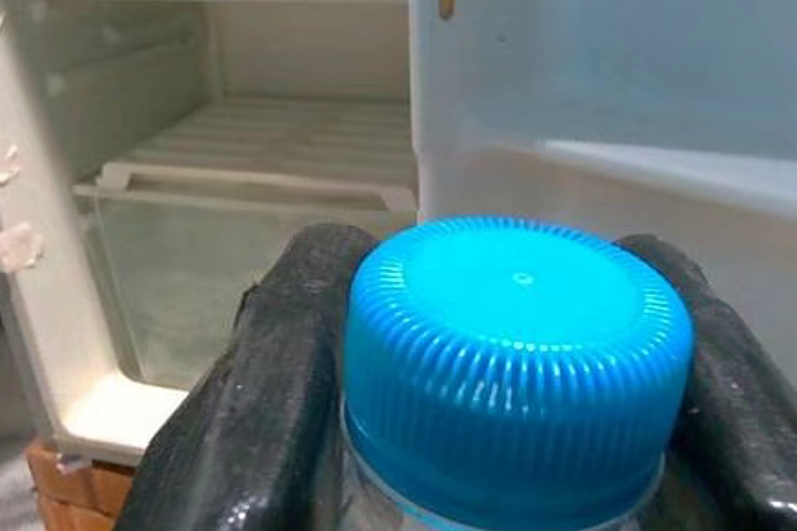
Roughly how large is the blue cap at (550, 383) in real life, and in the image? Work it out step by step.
Actual size ≈ 3.0 cm
Edges: (345, 346), (678, 406)
Size in the image = √((678 - 345)² + (406 - 346)²) = 338 px
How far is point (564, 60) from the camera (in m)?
0.356
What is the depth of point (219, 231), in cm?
67.6
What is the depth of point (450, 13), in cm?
31.8
